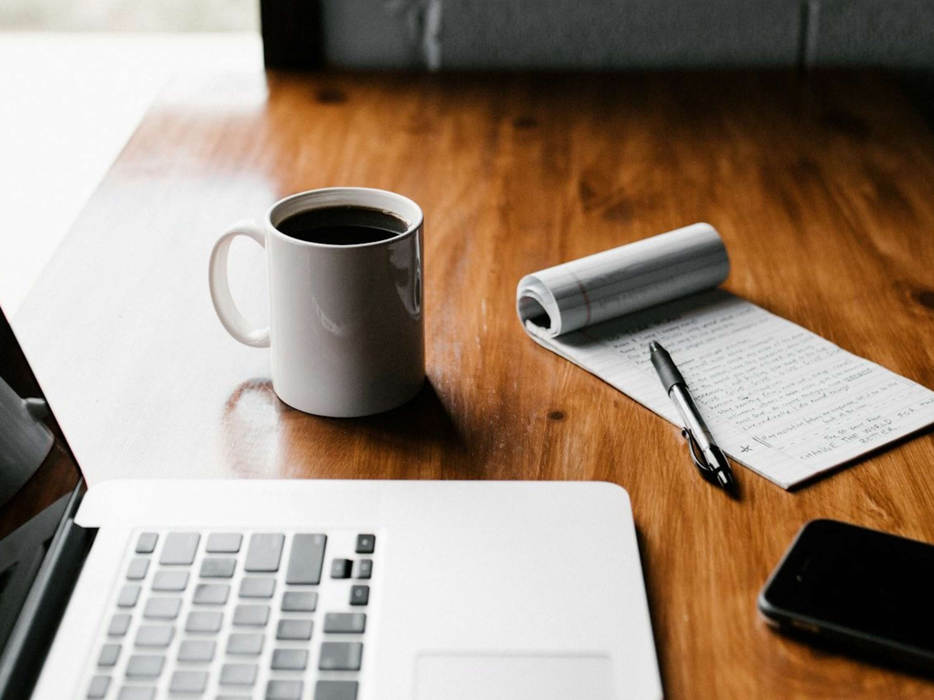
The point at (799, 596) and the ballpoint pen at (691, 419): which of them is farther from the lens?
the ballpoint pen at (691, 419)
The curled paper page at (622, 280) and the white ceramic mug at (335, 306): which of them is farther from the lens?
the curled paper page
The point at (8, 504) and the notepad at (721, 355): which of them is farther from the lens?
the notepad at (721, 355)
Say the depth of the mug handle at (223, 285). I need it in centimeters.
74.1 cm
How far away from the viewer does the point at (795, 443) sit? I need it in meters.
0.705 m
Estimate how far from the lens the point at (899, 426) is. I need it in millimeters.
720 mm
